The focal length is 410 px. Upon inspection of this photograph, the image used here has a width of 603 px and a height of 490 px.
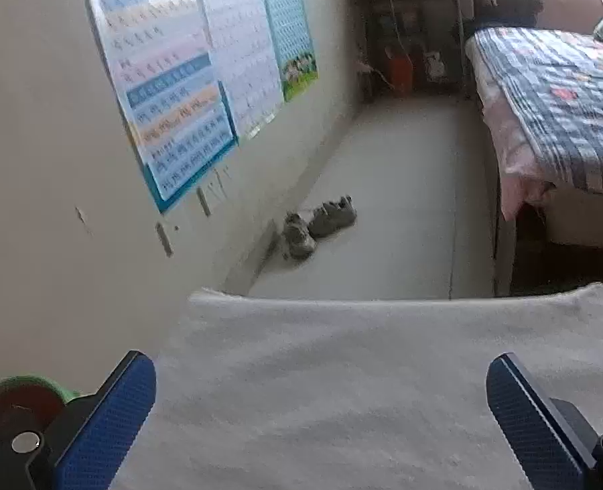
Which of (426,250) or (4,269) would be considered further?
(426,250)

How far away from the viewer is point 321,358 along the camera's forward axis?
0.415 m

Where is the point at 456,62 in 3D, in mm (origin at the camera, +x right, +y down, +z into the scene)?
(981, -1172, 2316)

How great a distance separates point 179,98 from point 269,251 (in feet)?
2.035

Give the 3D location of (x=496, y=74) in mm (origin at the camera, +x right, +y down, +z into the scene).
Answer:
(625, -555, 1146)

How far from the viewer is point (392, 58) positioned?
2370 millimetres

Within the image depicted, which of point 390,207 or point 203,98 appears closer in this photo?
point 203,98

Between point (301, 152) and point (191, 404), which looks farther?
point (301, 152)

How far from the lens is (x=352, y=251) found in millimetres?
1288

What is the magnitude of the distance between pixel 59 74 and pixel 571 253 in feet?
3.180

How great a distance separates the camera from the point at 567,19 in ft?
6.515

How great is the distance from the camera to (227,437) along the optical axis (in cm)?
35.7

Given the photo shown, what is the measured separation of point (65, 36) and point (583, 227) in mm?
977

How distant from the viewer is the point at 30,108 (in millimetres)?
546

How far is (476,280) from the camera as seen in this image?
105.7 cm

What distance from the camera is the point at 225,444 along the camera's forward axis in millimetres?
350

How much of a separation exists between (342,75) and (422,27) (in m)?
0.833

